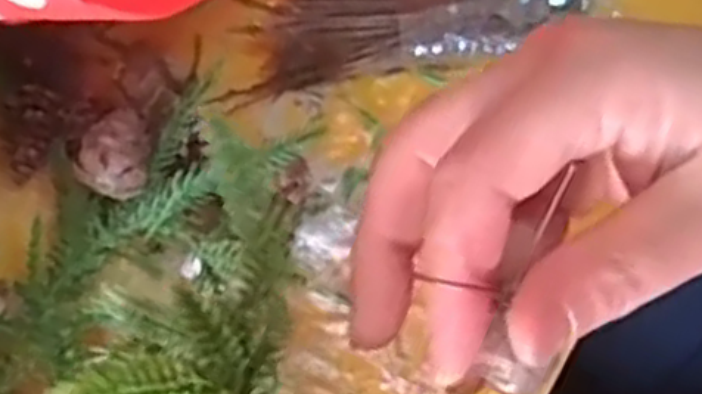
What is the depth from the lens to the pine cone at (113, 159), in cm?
35.8
